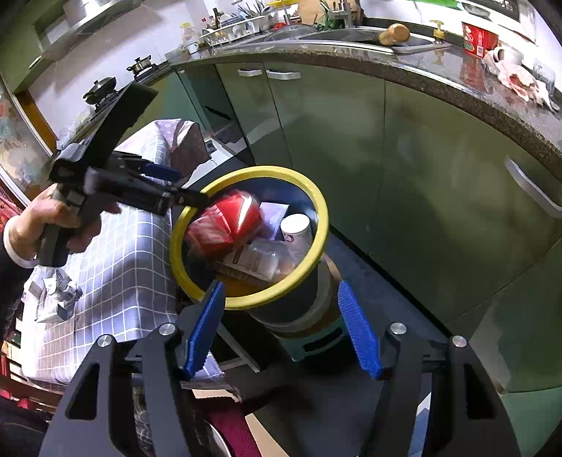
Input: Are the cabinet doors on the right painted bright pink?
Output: No, the cabinet doors are dark green.
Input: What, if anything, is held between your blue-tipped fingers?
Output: Nothing, they are empty.
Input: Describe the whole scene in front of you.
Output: You are in a kitchen with dark green cabinets and a dark countertop, looking down at an open bin with a yellow rim that holds a shiny red package, a white cylinder and other items. On the left, a person's hand grips a black device near the bin, beside a table with a blue and white checked cloth. Your own two blue-tipped fingers show at the bottom of the view.
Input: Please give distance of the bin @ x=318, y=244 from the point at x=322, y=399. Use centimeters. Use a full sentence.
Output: The straight-line distance between the bin @ x=318, y=244 and the point at x=322, y=399 is 70.7 centimeters.
